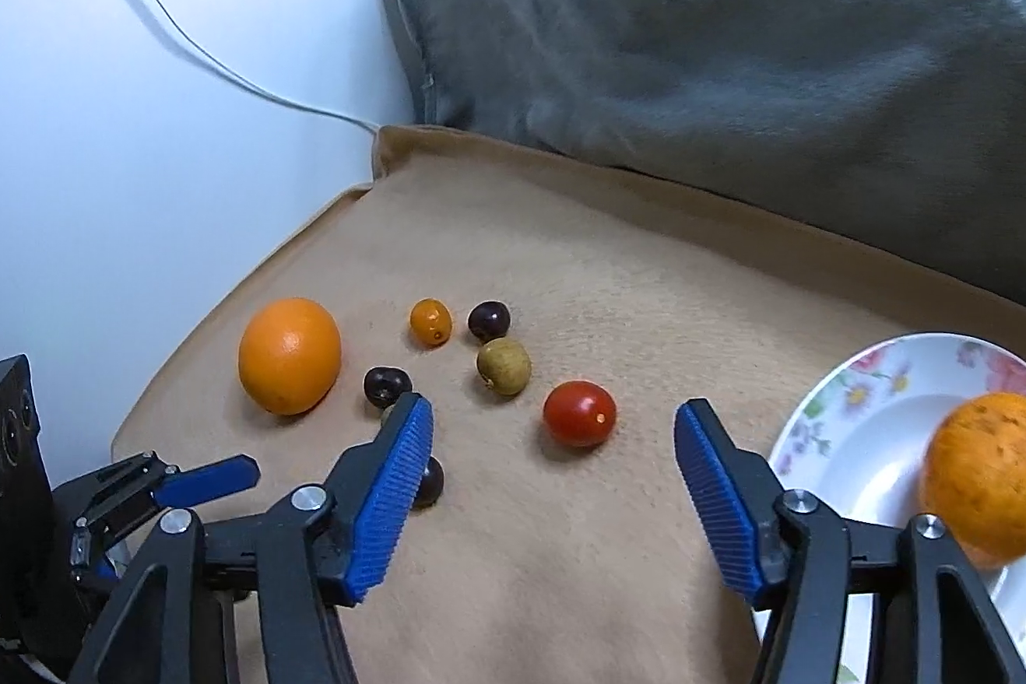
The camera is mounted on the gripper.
Toward which side of the frame must the floral white plate seen at 857,415 be moved to get to the small orange tomato seen at 430,323? Say left or right.
=> left
Which direction, right or left, would a robot push the red tomato seen at 581,412 to get it to the floral white plate seen at 857,415?
=> right
Is the small orange tomato seen at 430,323 farther from the camera or closer to it than the floral white plate seen at 857,415?
=> farther
I'm curious, is the red tomato seen at 581,412 narrower than 20mm?
=> no
